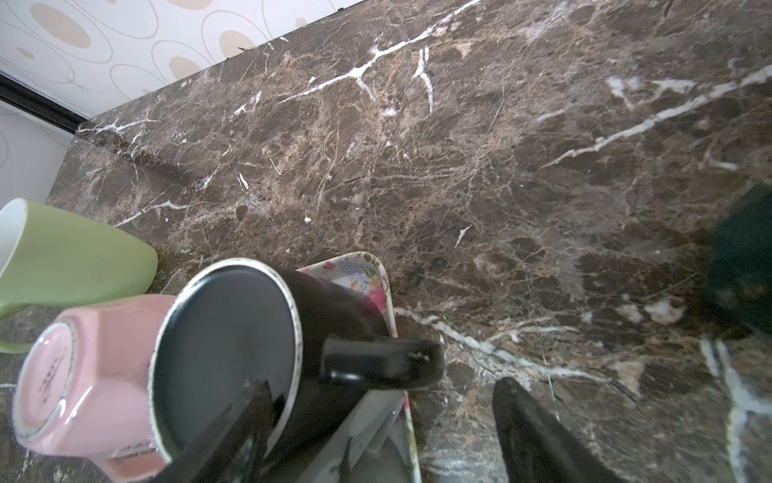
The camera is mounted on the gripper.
To separate the black mug seen at (x=258, y=323) from the gripper, is it good advice to move the black mug seen at (x=258, y=323) toward the camera image's right?
A: yes
B: no
B
Trimming one side off the image so that the pink mug seen at (x=81, y=413) is cut out, which side goes, the right or left?
A: right
B: left
B
Would turning the camera right reduce the error in centring the green mug seen at (x=70, y=262)?
A: no
B: yes
A
Is it wrong to say that the black mug seen at (x=258, y=323) sits right of the green mug seen at (x=70, y=262) from the camera's point of view?
A: yes
B: no
B
